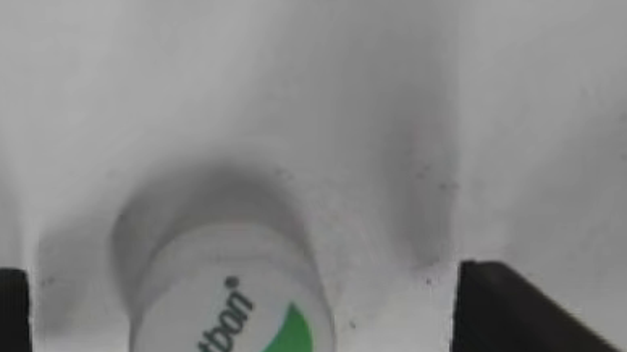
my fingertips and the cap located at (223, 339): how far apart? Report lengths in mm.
8 millimetres

